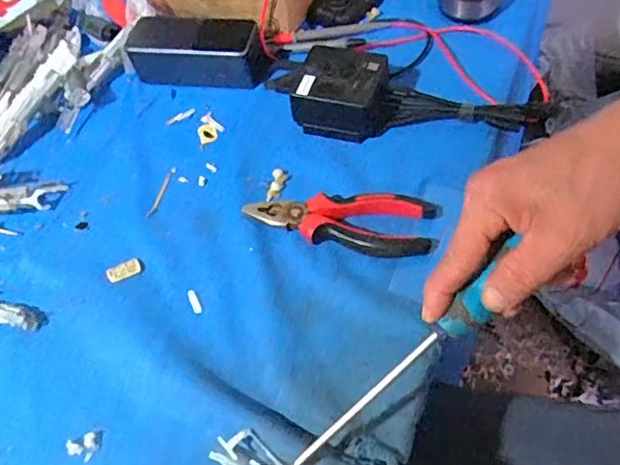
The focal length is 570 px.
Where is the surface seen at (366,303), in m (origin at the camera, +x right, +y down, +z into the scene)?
(0.043, 0.054, 0.436)

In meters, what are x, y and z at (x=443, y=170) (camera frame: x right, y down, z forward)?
(0.121, -0.056, 0.510)

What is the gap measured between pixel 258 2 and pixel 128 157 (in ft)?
0.684

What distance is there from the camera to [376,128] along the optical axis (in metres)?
0.531

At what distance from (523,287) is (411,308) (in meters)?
0.144

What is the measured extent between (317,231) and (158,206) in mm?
153

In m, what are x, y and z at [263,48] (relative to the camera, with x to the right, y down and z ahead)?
(-0.049, -0.197, 0.619)

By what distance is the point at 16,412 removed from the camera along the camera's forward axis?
0.430 meters

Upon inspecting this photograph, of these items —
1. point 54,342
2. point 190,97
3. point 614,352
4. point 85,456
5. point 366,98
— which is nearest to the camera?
point 85,456

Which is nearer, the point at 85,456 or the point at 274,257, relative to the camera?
the point at 85,456

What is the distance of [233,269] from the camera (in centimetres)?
47.7

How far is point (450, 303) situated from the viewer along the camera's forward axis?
1.039 ft

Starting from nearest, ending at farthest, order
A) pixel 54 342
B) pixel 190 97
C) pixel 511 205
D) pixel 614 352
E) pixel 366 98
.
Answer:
1. pixel 511 205
2. pixel 54 342
3. pixel 366 98
4. pixel 190 97
5. pixel 614 352

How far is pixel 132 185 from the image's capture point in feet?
1.786

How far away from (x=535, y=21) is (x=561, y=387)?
612 millimetres

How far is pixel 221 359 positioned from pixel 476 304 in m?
0.201

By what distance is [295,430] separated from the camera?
0.386 m

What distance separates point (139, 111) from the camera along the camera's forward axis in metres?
0.597

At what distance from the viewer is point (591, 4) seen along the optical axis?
3.084ft

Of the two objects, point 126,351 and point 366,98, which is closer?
point 126,351

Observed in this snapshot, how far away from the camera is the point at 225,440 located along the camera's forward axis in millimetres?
385

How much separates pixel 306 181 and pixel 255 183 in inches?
1.80

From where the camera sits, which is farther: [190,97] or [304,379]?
[190,97]
